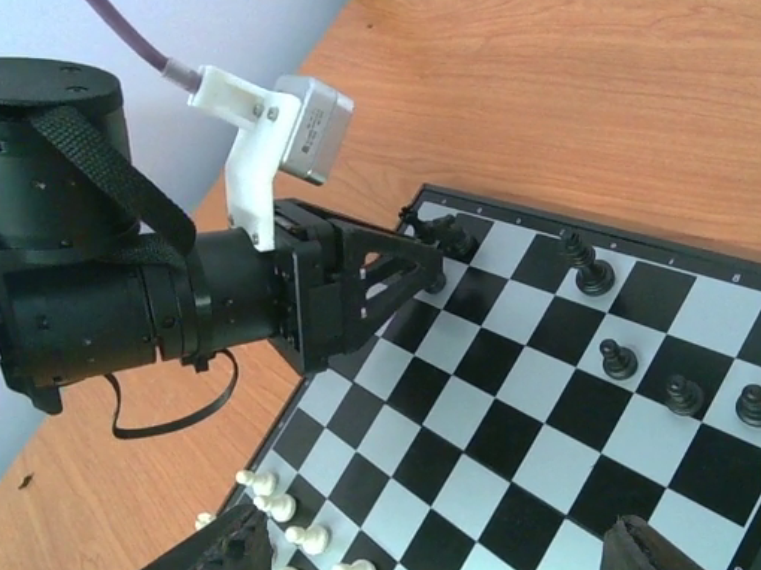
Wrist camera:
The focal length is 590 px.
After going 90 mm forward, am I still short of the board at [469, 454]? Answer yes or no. Yes
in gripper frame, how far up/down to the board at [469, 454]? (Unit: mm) Down by 118 mm
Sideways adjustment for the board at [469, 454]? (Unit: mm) Right by 14 mm
